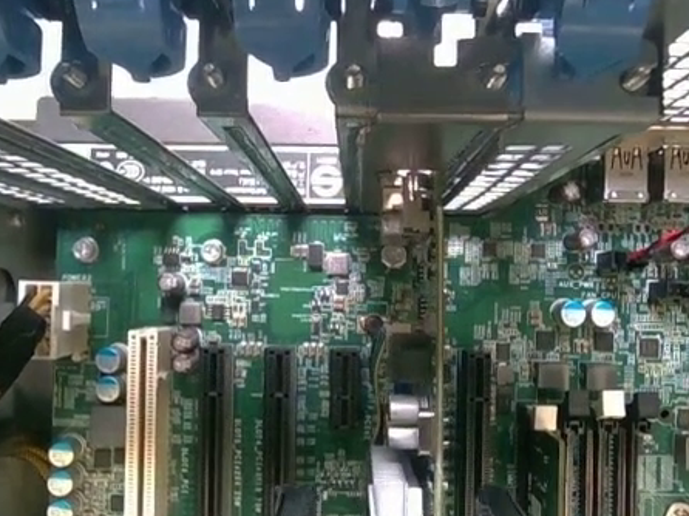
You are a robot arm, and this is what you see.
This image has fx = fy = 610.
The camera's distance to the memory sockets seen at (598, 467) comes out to 19 centimeters.
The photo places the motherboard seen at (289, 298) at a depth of 20 centimeters.
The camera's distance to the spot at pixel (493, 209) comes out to 19 centimeters.
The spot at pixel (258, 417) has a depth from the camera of 20 centimeters.
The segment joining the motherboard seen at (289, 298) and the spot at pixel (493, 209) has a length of 7 centimeters.
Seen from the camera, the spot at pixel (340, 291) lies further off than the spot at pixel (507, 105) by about 11 centimeters.
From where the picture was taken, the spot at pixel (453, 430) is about 19 centimeters away.
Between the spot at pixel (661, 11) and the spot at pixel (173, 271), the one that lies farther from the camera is the spot at pixel (173, 271).
